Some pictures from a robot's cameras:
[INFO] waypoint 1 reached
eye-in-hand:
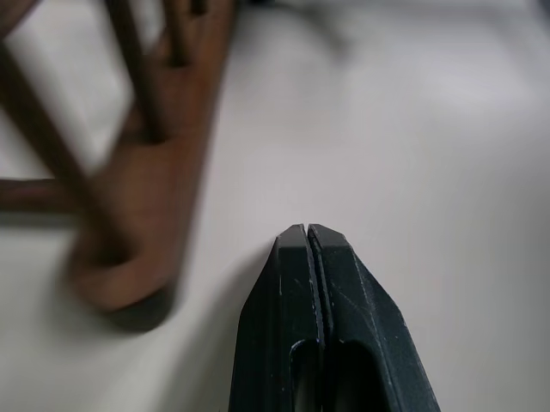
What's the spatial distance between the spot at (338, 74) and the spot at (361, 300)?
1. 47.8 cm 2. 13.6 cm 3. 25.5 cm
2
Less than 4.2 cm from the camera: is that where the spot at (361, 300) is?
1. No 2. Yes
1
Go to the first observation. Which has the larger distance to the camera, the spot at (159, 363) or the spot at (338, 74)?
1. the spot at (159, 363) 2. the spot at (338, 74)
2
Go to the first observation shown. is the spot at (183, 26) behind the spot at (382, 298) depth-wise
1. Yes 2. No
1
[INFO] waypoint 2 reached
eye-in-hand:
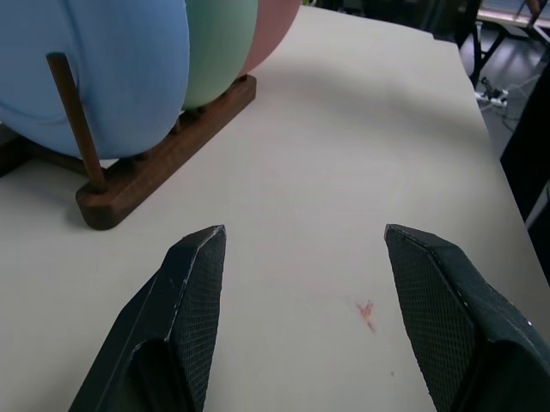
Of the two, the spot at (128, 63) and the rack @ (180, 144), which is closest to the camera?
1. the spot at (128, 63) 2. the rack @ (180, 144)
1
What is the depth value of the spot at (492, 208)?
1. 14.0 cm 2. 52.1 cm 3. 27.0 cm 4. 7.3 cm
3
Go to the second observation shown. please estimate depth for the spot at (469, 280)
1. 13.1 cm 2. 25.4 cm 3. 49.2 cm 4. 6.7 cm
4
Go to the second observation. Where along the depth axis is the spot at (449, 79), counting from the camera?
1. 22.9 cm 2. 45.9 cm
2
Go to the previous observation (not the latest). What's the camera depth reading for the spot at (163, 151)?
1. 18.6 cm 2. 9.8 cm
2
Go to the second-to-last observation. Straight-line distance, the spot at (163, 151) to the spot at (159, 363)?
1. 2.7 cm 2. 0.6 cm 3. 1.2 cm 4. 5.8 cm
4
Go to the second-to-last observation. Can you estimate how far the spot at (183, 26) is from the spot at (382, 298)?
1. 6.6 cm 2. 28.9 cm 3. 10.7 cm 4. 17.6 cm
3
